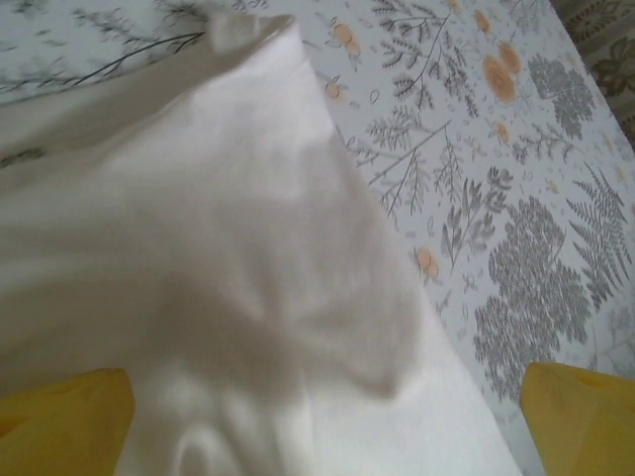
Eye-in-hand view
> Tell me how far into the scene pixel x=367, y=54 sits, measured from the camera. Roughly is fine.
9 inches.
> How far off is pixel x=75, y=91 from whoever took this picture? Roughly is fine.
5 inches.
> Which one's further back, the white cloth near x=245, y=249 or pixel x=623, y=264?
Pixel x=623, y=264.
